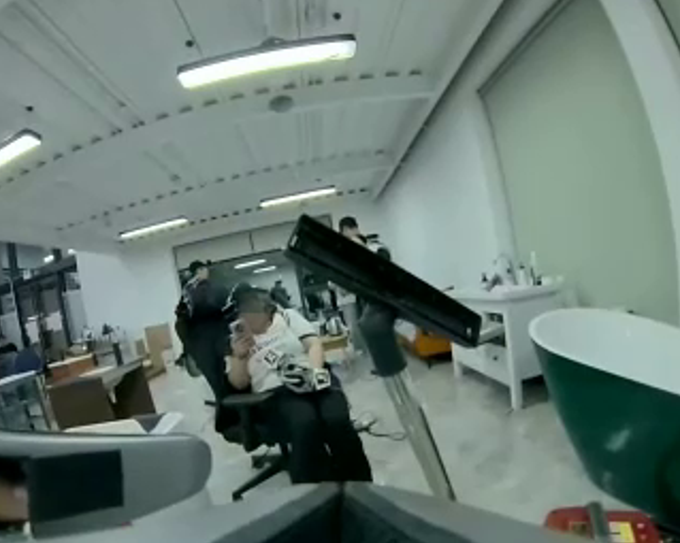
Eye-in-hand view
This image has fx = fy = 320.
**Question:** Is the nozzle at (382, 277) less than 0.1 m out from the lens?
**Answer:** no

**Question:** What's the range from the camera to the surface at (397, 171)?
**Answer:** 5.08 m

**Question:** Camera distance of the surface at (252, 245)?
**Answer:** 4.92 m

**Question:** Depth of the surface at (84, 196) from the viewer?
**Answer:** 3.65 m

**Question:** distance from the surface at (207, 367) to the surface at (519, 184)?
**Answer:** 2.66 m

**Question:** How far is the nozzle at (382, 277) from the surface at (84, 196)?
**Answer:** 4.86 m

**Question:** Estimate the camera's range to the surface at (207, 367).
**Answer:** 1.46 m

